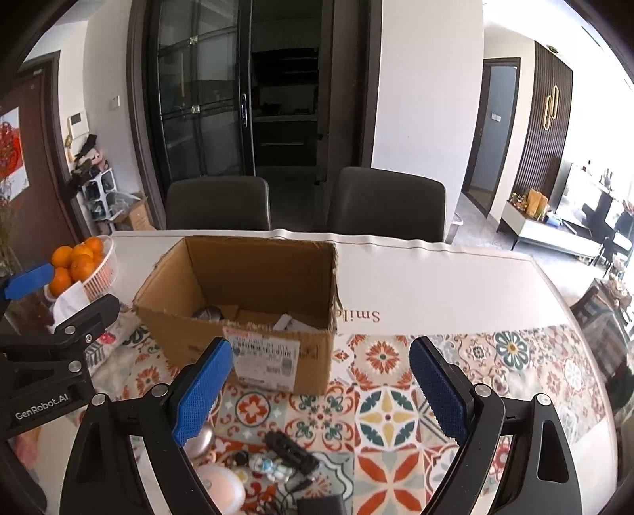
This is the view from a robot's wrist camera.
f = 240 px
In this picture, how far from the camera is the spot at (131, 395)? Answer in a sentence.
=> Relative to the camera, the spot at (131, 395) sits at a depth of 26.8cm.
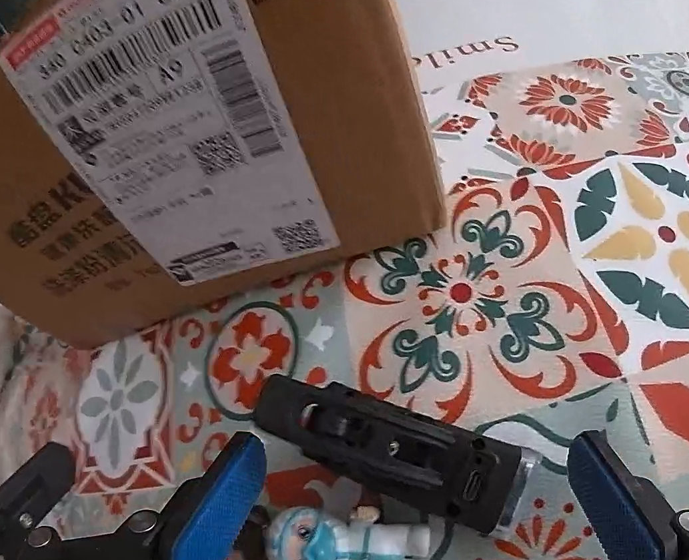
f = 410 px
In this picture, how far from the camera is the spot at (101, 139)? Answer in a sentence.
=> Relative to the camera, the spot at (101, 139) sits at a depth of 10.9cm.
